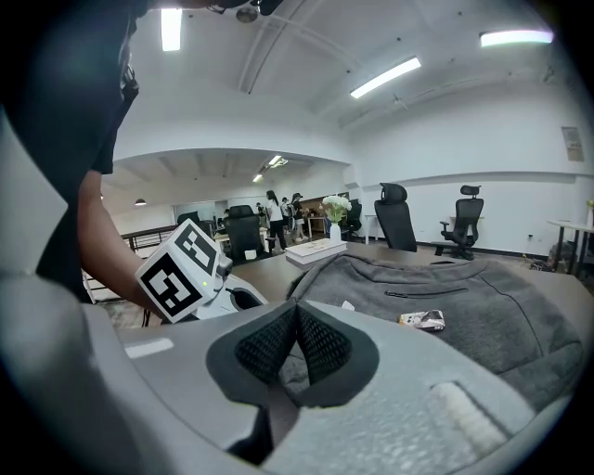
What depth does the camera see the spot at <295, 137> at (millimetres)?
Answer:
2444 millimetres
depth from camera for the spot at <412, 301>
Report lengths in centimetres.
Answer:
19.5 centimetres
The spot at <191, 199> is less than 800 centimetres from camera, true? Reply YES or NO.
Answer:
YES
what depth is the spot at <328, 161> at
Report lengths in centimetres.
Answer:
307.0 centimetres
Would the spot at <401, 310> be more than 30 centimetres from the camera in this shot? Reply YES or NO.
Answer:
NO
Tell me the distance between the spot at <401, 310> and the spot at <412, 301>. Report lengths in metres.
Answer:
0.033 metres
